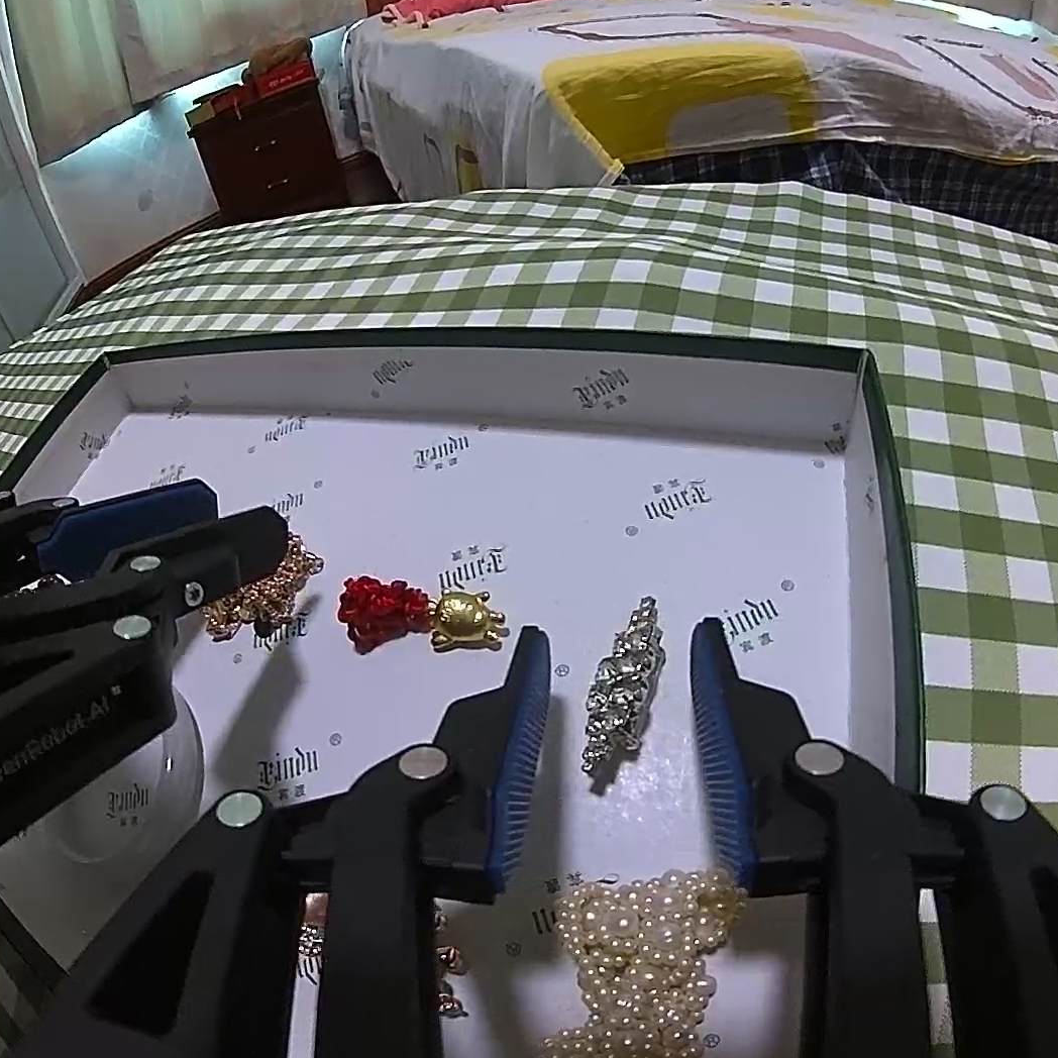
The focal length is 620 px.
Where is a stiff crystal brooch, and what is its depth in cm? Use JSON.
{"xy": [625, 682], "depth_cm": 13.1}
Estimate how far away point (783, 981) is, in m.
0.091
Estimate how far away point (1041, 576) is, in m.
0.147
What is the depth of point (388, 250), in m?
0.311
